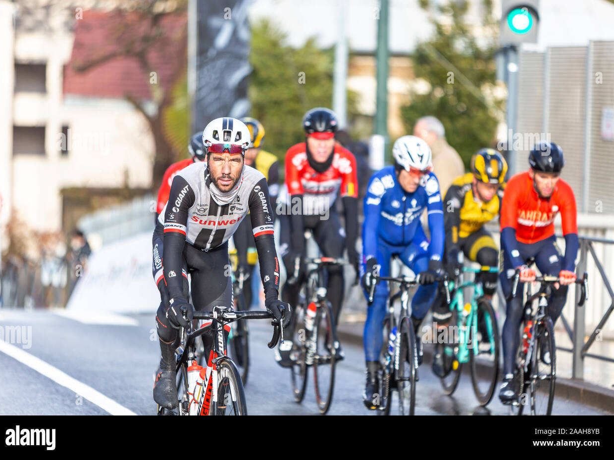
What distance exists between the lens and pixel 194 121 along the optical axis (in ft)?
122

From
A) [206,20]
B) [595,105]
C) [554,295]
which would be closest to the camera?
[554,295]

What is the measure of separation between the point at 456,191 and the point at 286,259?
1520 mm

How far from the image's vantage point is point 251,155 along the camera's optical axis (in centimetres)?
1992

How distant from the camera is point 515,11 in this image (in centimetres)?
2118

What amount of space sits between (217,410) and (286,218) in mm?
6750

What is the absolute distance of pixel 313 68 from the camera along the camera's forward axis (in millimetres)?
68375

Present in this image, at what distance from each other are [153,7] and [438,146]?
135 feet

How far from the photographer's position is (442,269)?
1663cm

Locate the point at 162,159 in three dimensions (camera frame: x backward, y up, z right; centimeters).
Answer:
(-6437, 205, -417)

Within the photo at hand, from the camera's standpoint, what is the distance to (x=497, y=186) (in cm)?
1850

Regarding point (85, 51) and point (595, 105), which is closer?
point (595, 105)

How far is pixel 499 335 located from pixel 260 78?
50.1 m

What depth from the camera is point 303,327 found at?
18219mm

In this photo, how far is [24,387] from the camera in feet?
60.1

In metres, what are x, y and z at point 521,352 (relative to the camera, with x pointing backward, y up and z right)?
(-16.47, -0.91, 1.58)

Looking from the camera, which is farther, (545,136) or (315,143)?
(545,136)

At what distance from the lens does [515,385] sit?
54.1 feet

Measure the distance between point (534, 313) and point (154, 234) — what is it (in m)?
3.94

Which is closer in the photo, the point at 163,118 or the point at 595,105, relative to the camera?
the point at 595,105

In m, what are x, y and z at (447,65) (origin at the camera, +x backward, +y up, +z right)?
(-59.16, 4.36, 3.73)

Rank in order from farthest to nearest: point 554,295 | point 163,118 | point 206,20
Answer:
point 163,118 > point 206,20 > point 554,295

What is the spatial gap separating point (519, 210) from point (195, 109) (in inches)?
824
